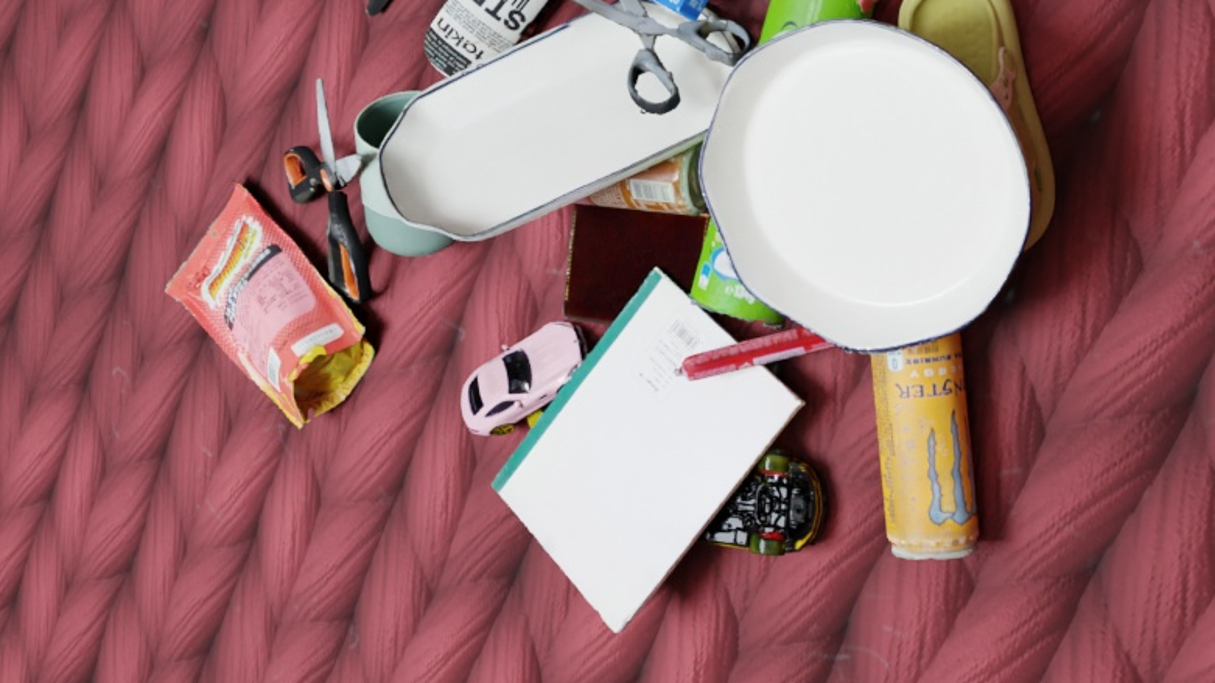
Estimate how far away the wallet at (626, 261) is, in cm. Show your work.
Opposite edges: (567, 263), (697, 263)
True span ≈ 9.6 cm
Apparent span = 697 − 567 = 130 px
Focal length ≈ 1430 px
Depth = focal length × true span ÷ apparent span = 1430 × 9.6 ÷ 130 = 105.6 cm
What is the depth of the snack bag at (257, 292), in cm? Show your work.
Opposite edges: (203, 235), (352, 391)
True span ≈ 18.4 cm
Apparent span = √((352 − 203)² + (391 − 235)²) = 216 px
Depth = focal length × true span ÷ apparent span = 1430 × 18.4 ÷ 216 = 121.8 cm
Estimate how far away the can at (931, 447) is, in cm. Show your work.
Opposite edges: (915, 345), (937, 559)
True span ≈ 13.8 cm
Apparent span = √((937 − 915)² + (559 − 345)²) = 215 px
Depth = focal length × true span ÷ apparent span = 1430 × 13.8 ÷ 215 = 91.8 cm
